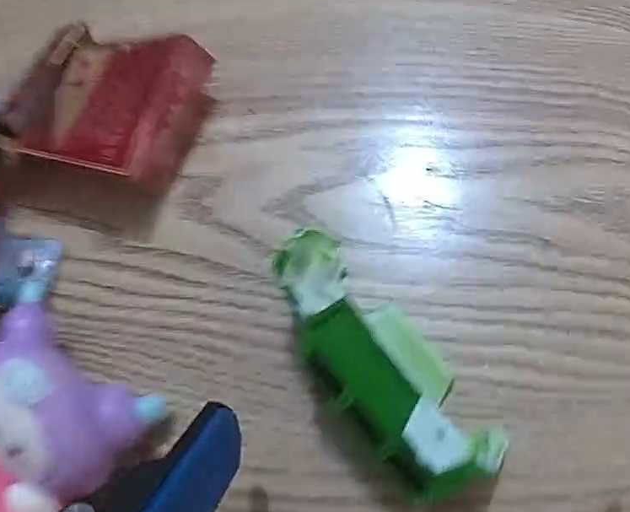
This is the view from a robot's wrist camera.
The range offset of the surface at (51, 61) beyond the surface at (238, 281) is twenty-five millimetres.
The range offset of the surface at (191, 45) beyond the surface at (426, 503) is forty millimetres.
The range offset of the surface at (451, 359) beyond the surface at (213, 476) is thirty-eight millimetres.
